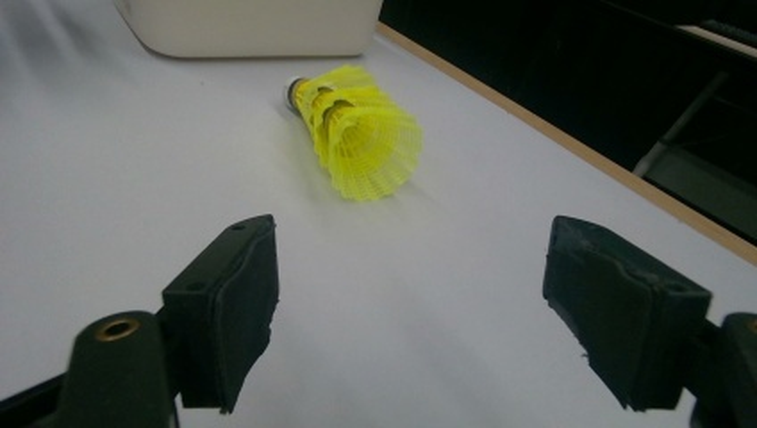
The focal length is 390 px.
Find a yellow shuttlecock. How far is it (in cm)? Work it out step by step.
Position in the image: (366, 134)
Edges: (330, 72), (394, 190)
Size in pixels = √((394 − 330)² + (190 − 72)²) = 134 px
True size ≈ 9.8 cm
Distance from the camera = focal length × true size / size in pixels = 390 × 9.8 / 134 = 28.5 cm
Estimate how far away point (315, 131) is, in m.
0.256
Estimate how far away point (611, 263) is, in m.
0.076
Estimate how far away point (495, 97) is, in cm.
54.1
